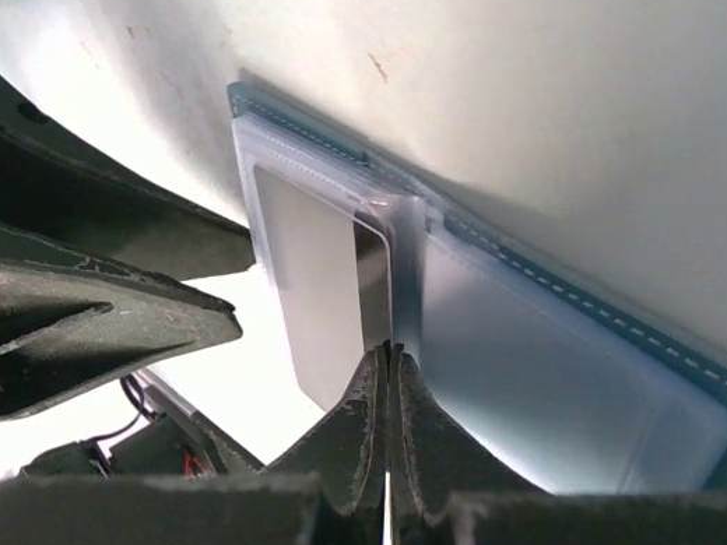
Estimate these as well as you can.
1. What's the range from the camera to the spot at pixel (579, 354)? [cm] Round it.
Roughly 10 cm from the viewpoint.
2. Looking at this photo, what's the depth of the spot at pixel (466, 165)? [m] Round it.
It's about 0.12 m away.
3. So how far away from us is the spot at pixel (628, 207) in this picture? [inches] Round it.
Around 4 in.
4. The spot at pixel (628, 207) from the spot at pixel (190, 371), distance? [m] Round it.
Straight line: 0.40 m.
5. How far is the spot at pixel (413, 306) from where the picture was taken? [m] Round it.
The camera is 0.14 m from the spot at pixel (413, 306).
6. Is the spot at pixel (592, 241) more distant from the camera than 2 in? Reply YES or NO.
YES
